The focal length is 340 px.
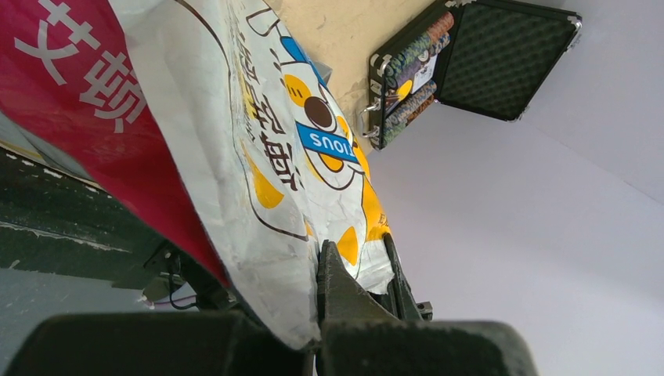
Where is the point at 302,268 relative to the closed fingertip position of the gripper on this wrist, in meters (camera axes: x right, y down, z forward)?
(-0.003, 0.000, -0.045)

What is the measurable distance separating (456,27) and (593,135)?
0.422 m

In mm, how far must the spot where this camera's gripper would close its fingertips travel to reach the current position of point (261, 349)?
104

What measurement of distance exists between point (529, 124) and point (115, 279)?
95.2 centimetres

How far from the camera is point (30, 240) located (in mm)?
336

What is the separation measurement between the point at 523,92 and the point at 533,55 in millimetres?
102

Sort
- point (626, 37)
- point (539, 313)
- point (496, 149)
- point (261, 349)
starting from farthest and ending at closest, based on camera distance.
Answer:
point (496, 149) → point (539, 313) → point (626, 37) → point (261, 349)

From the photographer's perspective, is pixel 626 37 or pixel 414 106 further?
pixel 414 106

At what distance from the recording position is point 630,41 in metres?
0.578

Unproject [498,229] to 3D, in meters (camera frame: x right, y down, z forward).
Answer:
(0.380, 0.090, 0.789)

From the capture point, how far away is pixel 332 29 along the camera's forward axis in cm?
47.0

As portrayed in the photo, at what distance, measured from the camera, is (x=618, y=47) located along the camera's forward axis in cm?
59.6

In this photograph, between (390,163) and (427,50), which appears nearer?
(427,50)

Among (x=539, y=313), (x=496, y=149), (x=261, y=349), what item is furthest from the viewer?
(x=496, y=149)

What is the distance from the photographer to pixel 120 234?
42.4 centimetres

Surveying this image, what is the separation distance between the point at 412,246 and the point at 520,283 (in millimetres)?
247

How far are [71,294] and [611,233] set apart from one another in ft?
3.307

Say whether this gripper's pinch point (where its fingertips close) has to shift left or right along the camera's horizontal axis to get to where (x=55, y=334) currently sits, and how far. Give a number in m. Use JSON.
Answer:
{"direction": "left", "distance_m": 0.019}

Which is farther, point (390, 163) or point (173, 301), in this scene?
point (390, 163)

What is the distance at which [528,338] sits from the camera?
702mm

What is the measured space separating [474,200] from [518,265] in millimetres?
176

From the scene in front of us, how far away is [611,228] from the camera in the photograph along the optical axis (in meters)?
0.750

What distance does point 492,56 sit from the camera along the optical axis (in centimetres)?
69.9

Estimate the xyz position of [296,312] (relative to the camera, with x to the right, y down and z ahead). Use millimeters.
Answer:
(-9, 27, 75)

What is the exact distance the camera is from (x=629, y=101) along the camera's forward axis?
25.90 inches

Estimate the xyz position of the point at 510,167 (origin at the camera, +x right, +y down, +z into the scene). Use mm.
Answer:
(432, -59, 835)

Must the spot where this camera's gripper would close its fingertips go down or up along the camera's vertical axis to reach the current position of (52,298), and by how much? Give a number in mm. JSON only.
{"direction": "down", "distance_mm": 107}
